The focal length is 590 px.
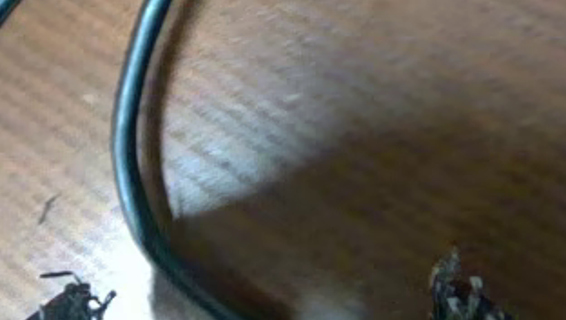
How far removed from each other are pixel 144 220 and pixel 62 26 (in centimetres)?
4.4

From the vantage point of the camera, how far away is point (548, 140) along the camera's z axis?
0.096 meters

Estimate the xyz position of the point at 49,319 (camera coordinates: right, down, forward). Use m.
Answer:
(-0.036, 0.025, 0.091)

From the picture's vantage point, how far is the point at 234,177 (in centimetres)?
11.0

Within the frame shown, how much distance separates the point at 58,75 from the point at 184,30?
0.029 meters

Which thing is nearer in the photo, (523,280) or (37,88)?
(523,280)

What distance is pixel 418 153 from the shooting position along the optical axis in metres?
0.102

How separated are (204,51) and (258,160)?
0.023 m

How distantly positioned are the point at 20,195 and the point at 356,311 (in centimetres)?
7.3

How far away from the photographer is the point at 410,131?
0.102 metres

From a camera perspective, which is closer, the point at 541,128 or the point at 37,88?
the point at 541,128

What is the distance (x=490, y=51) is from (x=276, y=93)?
0.121 feet

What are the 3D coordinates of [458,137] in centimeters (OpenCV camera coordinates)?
(2.9, -0.4, 10.0)

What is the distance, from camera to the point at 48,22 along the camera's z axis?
119 mm

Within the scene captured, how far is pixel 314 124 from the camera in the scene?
0.106 metres

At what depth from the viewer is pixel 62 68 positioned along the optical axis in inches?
4.66

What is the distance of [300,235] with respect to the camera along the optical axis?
4.24 inches

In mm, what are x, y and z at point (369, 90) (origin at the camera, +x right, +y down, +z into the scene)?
(15, -12, 103)

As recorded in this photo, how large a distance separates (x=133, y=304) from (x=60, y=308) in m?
0.023

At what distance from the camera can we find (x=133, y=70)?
0.358ft
